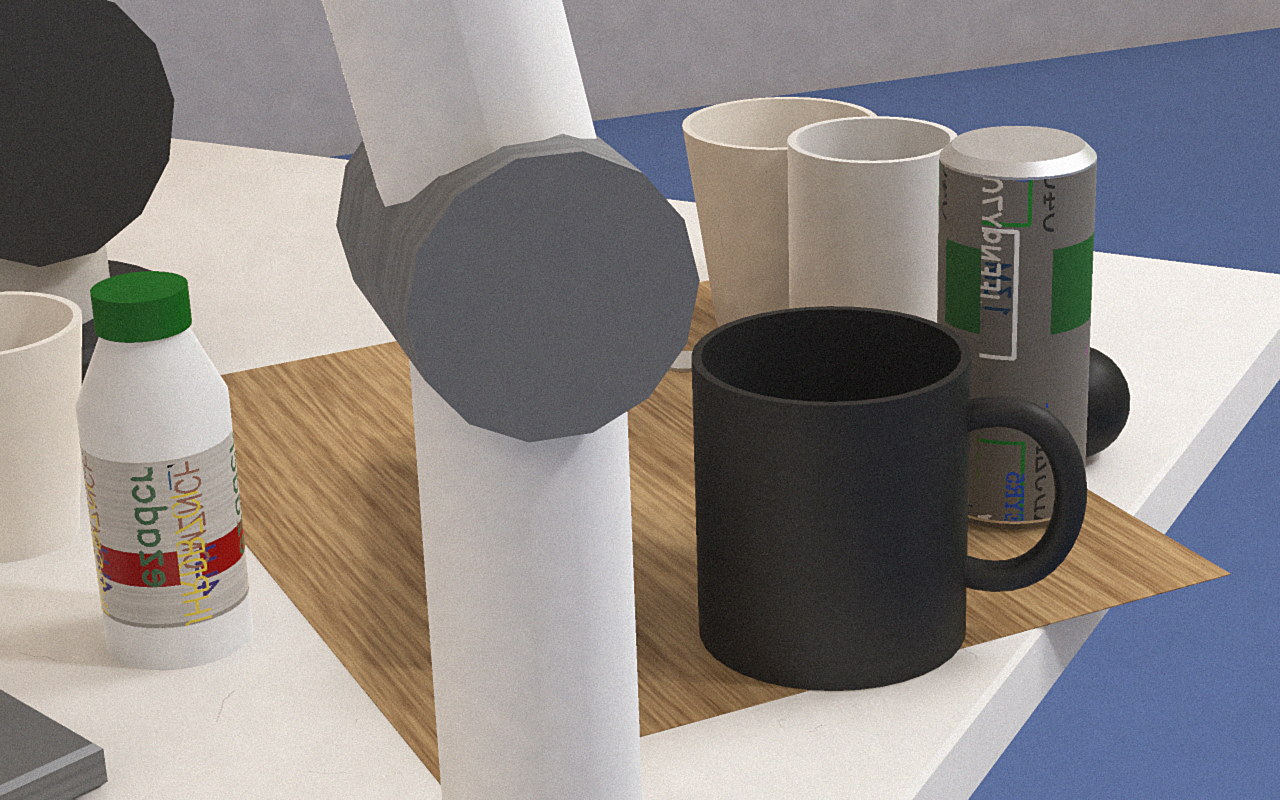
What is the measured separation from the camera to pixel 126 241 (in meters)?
1.193

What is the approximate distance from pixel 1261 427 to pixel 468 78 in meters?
2.753

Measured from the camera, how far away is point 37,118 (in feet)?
3.010

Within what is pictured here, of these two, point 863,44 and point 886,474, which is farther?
point 863,44

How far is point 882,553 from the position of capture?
728 millimetres

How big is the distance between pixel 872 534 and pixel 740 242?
0.306 meters

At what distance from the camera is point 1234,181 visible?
4.104 metres

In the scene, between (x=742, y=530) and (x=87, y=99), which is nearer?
(x=742, y=530)

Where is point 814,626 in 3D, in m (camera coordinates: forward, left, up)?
(0.737, -0.053, -0.069)

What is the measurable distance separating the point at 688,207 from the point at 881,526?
50.9cm

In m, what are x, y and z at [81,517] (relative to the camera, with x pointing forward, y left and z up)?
(0.885, 0.205, -0.043)

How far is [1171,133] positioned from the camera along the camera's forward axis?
439.0 cm

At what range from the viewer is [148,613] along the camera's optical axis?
0.765 metres

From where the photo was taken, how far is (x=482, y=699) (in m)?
0.546

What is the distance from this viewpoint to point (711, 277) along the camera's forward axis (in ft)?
3.407

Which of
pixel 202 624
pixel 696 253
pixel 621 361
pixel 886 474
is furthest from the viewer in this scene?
pixel 696 253

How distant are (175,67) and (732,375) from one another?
3.642m
